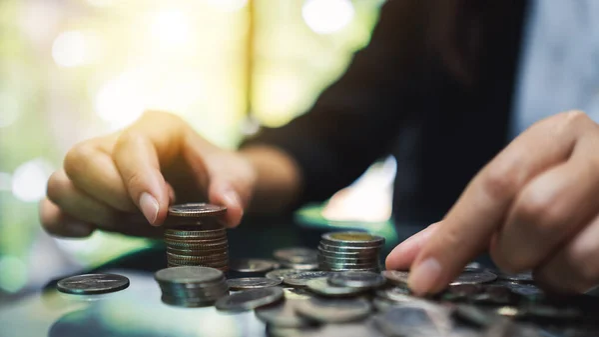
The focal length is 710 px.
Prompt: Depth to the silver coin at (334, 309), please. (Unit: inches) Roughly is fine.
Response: about 9 in

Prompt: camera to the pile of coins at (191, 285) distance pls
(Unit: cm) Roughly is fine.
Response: about 24 cm

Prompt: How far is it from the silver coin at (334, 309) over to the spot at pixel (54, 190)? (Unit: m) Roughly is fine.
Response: about 0.16 m

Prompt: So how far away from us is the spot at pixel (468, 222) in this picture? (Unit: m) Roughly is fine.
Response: about 0.23 m

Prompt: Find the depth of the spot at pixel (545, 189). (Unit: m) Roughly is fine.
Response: about 0.22 m

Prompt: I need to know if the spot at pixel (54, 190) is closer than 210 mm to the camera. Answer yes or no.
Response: no

